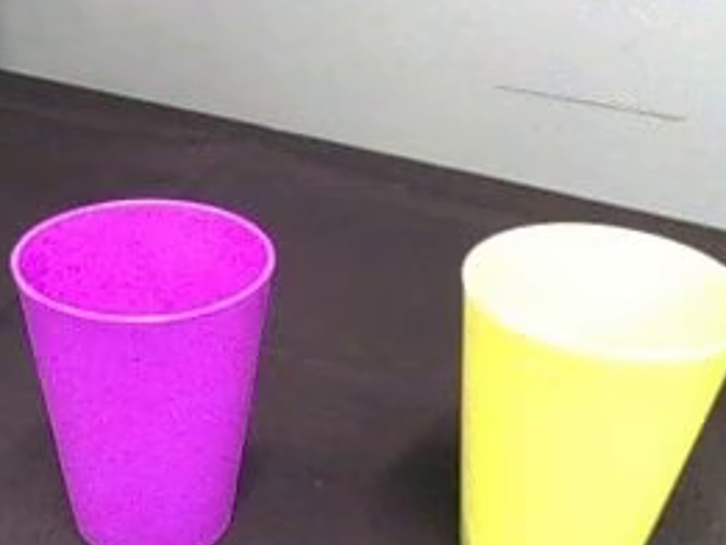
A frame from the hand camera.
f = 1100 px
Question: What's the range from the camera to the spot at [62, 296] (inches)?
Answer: 11.1 inches.

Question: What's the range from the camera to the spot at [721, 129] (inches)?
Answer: 28.9 inches.

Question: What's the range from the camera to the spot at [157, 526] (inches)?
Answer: 10.8 inches.

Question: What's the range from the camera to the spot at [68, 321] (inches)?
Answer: 9.4 inches.

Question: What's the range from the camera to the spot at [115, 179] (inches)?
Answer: 19.9 inches.

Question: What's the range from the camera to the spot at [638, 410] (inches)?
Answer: 9.6 inches.

